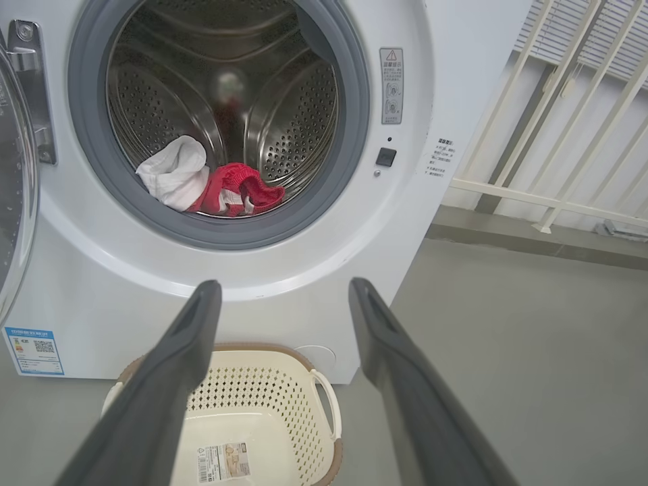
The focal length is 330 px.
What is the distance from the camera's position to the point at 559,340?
1.00m

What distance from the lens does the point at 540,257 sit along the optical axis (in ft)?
4.84

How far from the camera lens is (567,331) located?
1.06 m

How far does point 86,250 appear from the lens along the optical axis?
0.38 m

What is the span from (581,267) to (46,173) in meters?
1.82

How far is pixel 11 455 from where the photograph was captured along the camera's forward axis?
1.303ft

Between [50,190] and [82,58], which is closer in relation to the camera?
[82,58]

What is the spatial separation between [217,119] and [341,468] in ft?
2.20

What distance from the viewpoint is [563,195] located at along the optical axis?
1597 millimetres

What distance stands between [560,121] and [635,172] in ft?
1.74

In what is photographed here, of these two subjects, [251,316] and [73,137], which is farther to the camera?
[251,316]

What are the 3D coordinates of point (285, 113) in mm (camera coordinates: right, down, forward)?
(-80, -263, 656)

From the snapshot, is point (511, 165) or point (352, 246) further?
point (511, 165)

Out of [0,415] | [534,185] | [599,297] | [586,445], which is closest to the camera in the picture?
[0,415]

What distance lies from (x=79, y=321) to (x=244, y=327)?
0.791 ft

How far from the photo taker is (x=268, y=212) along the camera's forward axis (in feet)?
1.56

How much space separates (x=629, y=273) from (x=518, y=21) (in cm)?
170.9

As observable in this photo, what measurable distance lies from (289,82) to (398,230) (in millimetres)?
377

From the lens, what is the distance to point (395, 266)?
507 millimetres

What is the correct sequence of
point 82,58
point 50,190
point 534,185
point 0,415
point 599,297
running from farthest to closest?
point 534,185, point 599,297, point 0,415, point 50,190, point 82,58

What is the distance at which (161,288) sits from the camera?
0.44 m

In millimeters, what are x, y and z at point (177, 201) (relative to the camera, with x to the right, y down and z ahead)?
(-209, -58, 444)

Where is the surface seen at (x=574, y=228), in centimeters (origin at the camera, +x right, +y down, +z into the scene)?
(121.4, -7.2, 172.7)
